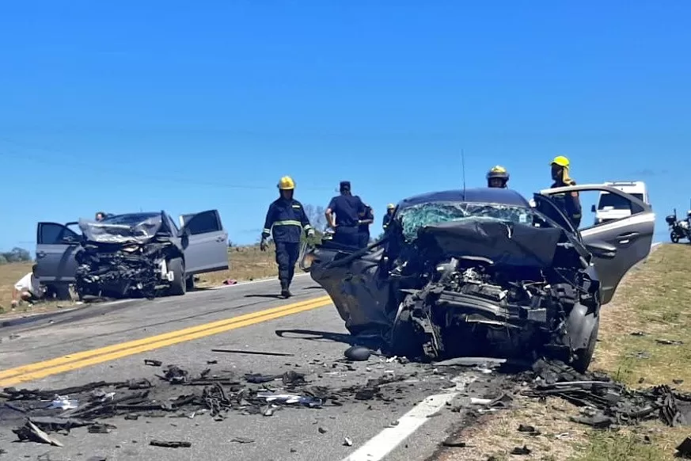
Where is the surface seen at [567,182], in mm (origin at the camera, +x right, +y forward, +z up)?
(2733, 10578, 590)

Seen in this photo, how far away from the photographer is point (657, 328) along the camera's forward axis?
420 inches

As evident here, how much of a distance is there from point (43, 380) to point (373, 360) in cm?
283

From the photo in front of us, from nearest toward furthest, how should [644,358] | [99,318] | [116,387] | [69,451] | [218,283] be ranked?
[69,451] → [116,387] → [644,358] → [99,318] → [218,283]

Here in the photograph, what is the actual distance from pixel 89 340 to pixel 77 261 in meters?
6.61

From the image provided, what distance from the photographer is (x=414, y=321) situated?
24.7 ft

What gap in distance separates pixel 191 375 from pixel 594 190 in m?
5.10

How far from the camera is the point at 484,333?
7371 millimetres

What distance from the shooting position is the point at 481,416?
5707mm

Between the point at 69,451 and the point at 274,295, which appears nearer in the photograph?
the point at 69,451

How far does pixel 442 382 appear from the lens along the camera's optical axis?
269 inches

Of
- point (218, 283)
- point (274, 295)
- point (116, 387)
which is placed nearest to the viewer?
point (116, 387)

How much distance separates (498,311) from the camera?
7.15 metres

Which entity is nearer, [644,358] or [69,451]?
[69,451]

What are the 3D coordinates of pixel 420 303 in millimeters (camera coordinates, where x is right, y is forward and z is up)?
(655, 7473, -638)

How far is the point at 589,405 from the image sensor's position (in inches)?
240

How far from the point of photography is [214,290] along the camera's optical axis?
1705 cm

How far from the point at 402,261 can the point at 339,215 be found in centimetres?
583

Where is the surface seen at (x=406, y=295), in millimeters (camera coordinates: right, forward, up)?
(557, 7840, -597)

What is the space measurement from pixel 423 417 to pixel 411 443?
63 cm

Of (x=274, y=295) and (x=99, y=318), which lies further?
(x=274, y=295)

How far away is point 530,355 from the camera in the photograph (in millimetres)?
7391

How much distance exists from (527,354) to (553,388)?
3.08 ft
